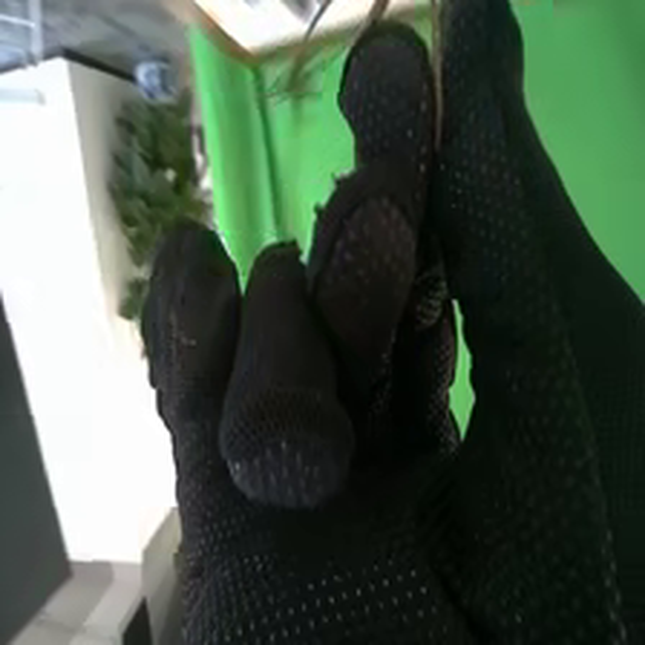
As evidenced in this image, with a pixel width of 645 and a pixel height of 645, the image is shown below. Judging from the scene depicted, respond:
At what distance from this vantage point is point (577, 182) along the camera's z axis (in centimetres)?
102.6

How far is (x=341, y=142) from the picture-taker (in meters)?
1.128

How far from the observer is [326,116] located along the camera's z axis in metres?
1.119

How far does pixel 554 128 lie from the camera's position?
1.011 meters

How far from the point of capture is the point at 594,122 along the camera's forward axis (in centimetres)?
100.4

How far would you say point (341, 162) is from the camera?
113.7 centimetres

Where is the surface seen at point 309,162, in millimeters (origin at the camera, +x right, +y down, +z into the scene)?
(-57, -315, 1157)

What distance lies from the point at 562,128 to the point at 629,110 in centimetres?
19.3

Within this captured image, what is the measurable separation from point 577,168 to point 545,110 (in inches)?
5.89

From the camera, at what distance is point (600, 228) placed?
3.397 ft

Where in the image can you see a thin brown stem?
[436,87]

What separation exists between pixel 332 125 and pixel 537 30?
25.33 inches

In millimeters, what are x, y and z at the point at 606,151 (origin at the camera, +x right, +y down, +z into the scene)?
(880, -298, 1012)

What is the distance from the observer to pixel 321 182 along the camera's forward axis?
1158 millimetres
